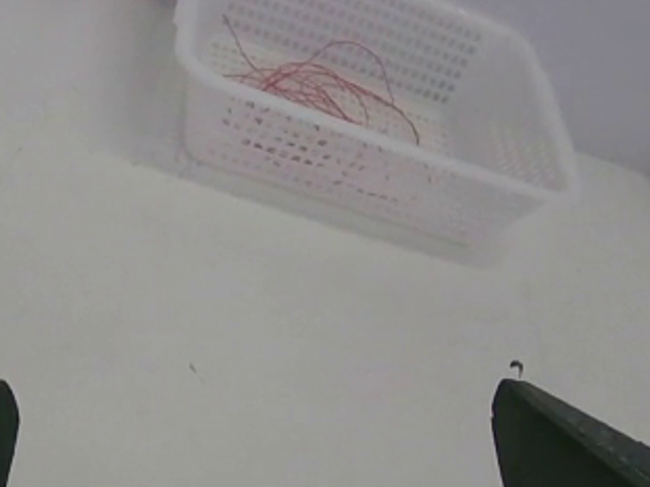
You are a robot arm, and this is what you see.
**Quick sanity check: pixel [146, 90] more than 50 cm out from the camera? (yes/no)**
yes

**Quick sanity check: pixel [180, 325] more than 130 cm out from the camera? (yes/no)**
no

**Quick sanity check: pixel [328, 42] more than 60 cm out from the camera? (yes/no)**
yes

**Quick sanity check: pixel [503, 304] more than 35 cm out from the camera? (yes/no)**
yes

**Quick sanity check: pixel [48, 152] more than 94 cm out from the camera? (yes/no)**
no

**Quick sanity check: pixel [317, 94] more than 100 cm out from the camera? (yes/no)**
no

